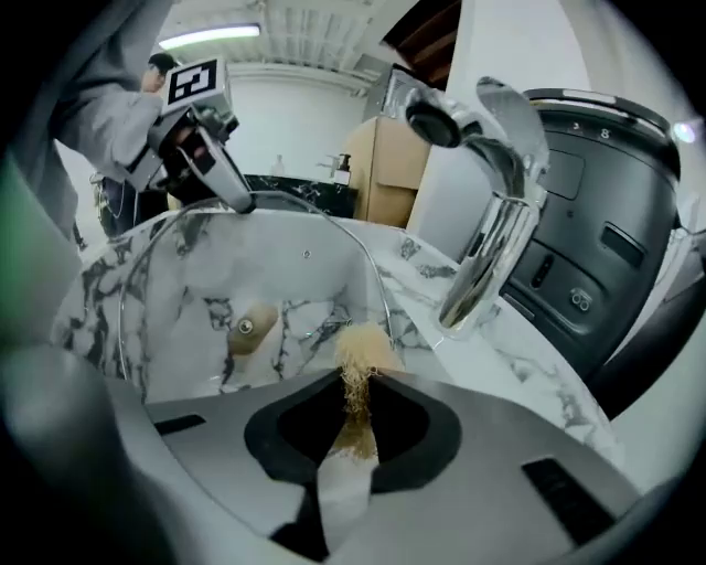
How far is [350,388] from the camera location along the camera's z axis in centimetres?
9.3

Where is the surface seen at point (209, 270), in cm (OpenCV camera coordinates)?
(-26.0, -2.6, 23.7)

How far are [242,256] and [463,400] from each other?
322 millimetres

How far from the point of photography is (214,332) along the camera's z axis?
0.701ft

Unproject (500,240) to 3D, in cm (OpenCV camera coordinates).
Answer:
(11.2, -3.6, 10.4)

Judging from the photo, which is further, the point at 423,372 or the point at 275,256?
the point at 275,256

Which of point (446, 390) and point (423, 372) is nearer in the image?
point (446, 390)

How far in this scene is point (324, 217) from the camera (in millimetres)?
256

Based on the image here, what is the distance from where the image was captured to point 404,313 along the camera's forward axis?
172mm

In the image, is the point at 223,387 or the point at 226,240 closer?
the point at 223,387

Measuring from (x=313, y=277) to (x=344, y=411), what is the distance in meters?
0.25

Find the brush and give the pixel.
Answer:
(359,353)

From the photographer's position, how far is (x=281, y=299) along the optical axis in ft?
1.06

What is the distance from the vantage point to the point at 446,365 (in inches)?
4.71

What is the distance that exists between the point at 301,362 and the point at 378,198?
2.159 feet

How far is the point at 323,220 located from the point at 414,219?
0.53m

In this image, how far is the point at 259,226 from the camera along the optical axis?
23.0 centimetres

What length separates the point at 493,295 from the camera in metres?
0.12
